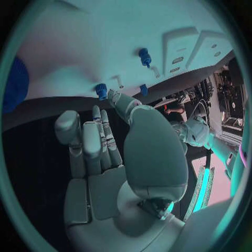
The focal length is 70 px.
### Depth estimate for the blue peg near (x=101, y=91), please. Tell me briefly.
The blue peg near (x=101, y=91) sits 4.7 inches from the camera.

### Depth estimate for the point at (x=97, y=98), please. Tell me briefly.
The point at (x=97, y=98) sits 7.6 inches from the camera.

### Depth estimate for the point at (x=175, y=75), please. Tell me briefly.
The point at (x=175, y=75) sits 6.6 inches from the camera.

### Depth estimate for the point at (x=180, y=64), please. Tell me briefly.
The point at (x=180, y=64) sits 4.0 inches from the camera.

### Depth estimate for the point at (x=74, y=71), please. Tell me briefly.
The point at (x=74, y=71) sits 2.6 inches from the camera.

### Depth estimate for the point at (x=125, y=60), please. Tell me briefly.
The point at (x=125, y=60) sits 3.3 inches from the camera.

